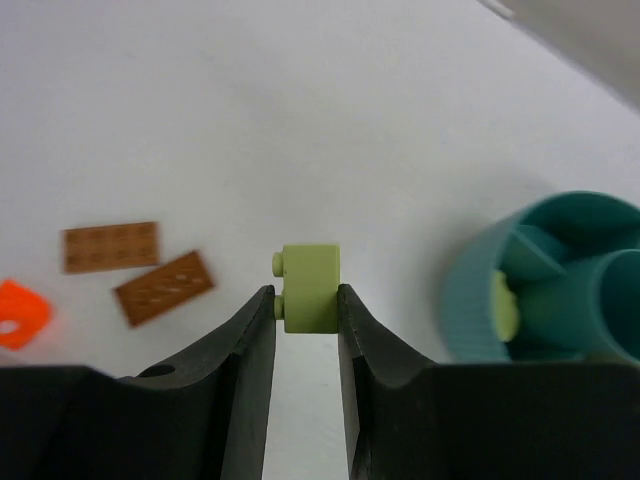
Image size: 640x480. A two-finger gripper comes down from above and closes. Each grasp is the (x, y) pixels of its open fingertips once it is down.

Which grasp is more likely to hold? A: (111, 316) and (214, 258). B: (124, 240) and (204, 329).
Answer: A

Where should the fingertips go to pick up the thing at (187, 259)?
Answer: [[131, 339], [204, 246]]

